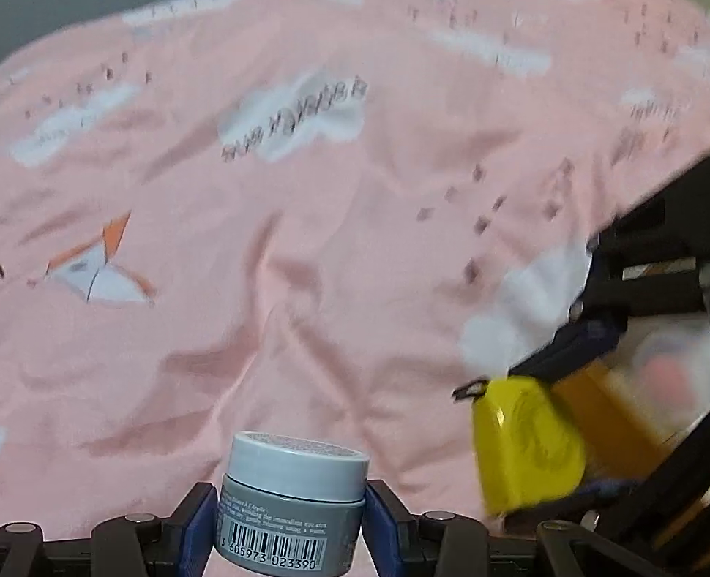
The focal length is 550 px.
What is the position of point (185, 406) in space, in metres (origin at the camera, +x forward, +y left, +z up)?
(0.289, 0.094, -0.064)

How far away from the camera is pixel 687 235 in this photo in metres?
0.150

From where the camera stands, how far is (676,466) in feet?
0.405

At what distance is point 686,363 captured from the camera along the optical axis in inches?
12.13

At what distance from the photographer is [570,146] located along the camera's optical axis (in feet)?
1.733

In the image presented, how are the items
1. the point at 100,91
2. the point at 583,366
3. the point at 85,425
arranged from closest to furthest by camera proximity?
the point at 583,366
the point at 85,425
the point at 100,91

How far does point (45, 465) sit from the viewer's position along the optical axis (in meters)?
0.219

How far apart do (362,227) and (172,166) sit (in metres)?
0.237

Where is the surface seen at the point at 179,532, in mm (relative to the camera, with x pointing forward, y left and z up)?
(99, 35, -49)

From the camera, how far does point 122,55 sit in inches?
27.24

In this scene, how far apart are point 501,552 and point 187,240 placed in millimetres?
359

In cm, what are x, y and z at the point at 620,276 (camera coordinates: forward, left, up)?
(17.9, -9.4, 0.7)

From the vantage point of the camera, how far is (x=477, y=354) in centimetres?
33.9

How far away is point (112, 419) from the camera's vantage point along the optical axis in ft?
0.856

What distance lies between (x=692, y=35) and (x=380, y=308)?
1022 millimetres

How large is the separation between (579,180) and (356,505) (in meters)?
0.395

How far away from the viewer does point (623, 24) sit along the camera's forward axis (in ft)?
2.989

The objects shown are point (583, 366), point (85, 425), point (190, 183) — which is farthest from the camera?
point (190, 183)

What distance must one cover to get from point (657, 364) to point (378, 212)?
23.5 centimetres

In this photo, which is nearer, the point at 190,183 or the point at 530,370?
the point at 530,370

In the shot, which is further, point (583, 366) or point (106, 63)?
point (106, 63)

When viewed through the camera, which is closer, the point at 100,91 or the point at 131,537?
the point at 131,537
